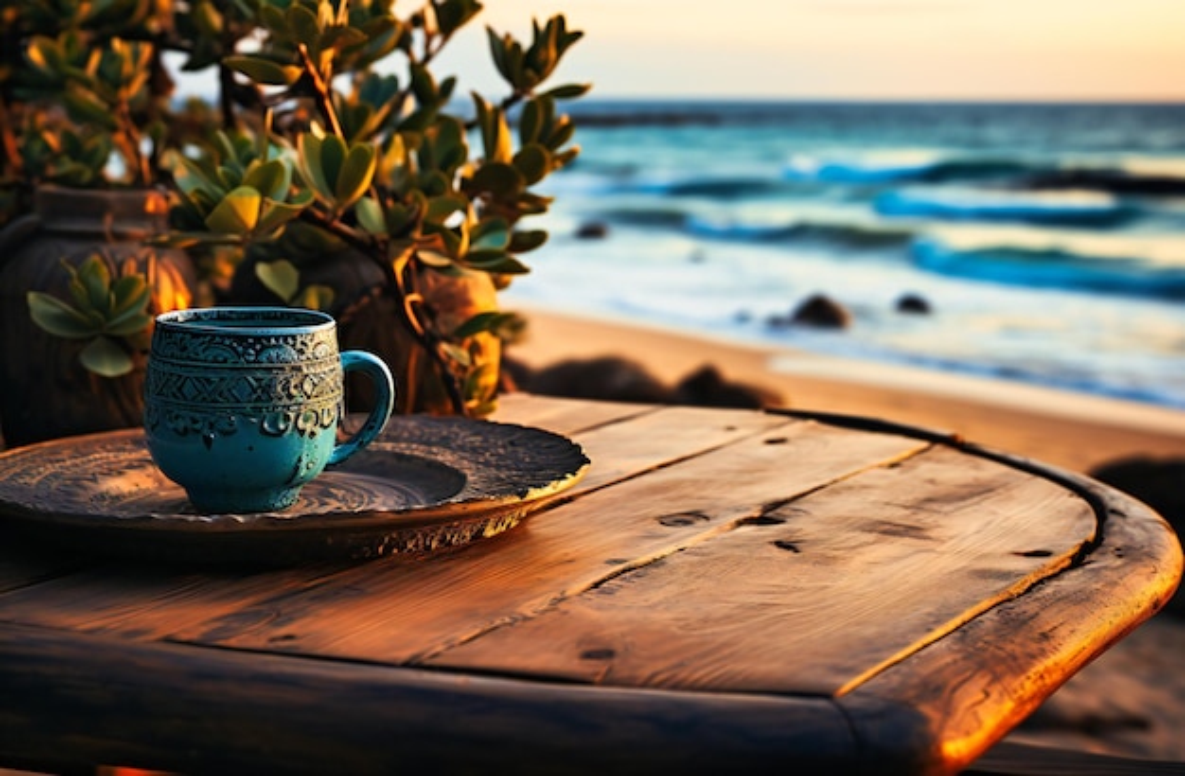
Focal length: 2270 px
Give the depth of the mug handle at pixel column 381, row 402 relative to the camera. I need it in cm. 111.4 centimeters
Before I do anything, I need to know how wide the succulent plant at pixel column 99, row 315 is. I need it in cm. 6.5 centimeters
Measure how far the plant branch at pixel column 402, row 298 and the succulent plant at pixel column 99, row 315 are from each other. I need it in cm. 17.5 centimeters
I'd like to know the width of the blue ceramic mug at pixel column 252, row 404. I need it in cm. 11.6 centimeters
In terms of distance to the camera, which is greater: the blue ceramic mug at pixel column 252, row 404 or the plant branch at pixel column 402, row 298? the plant branch
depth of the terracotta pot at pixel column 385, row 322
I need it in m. 1.354 meters
